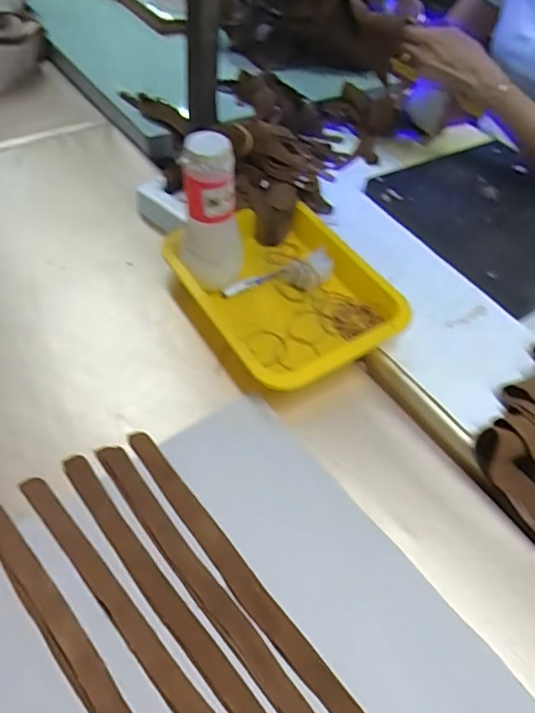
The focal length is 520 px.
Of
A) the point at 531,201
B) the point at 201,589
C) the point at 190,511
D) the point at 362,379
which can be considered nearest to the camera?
the point at 201,589

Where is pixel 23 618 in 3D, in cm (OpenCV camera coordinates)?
(-17.5, 18.8, 37.1)

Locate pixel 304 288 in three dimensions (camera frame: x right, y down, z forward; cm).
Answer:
(4.5, -8.1, 61.8)

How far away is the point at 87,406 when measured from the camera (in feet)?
1.608

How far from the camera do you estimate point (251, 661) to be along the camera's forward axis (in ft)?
1.210

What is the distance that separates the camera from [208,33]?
572 millimetres

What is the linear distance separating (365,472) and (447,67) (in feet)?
1.808

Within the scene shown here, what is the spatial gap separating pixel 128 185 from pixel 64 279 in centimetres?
18.1

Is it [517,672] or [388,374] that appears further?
[388,374]

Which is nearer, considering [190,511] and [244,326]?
[190,511]

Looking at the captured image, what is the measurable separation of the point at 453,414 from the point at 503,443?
0.059 metres

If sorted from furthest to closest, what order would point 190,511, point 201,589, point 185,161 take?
1. point 185,161
2. point 190,511
3. point 201,589

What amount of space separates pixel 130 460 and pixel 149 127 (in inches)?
21.23

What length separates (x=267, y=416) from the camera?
1.666 ft

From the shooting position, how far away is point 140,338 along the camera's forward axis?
549 mm

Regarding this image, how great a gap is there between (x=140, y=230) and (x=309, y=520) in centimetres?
40.8

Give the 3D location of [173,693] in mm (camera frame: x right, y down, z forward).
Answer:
(-65, 232, 356)

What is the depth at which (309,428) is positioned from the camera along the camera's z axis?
50.4 centimetres

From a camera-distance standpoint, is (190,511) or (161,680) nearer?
(161,680)

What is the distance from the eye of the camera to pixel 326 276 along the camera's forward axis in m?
0.616

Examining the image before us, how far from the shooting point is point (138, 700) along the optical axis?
348mm

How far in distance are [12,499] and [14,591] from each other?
77mm

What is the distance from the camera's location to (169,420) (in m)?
0.495
